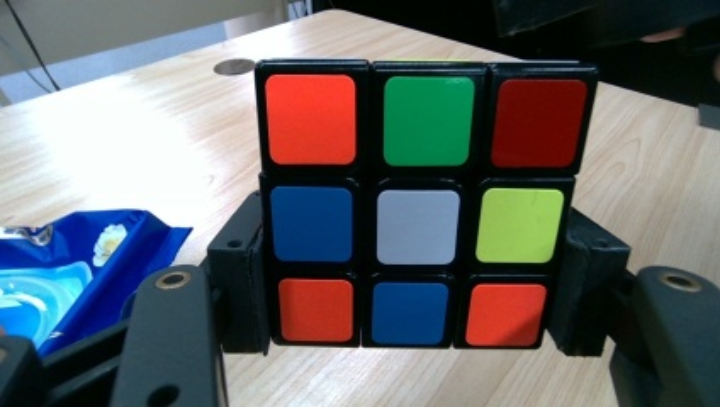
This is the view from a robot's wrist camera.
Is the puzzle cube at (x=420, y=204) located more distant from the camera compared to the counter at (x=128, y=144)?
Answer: no
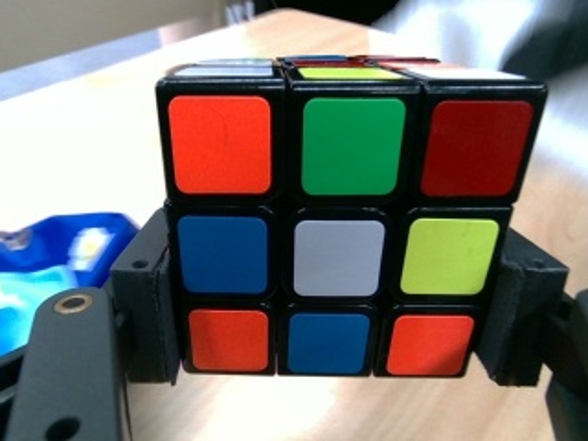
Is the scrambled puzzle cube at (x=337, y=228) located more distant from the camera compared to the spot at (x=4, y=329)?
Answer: no
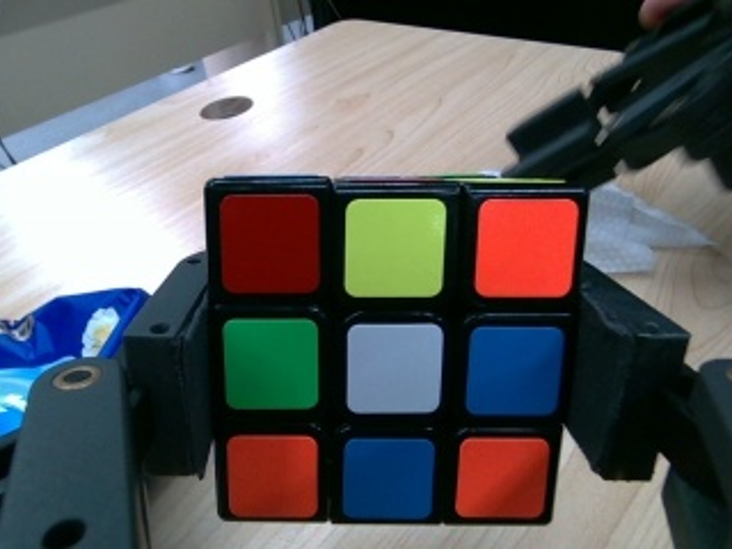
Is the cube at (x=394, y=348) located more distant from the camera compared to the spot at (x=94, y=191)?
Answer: no
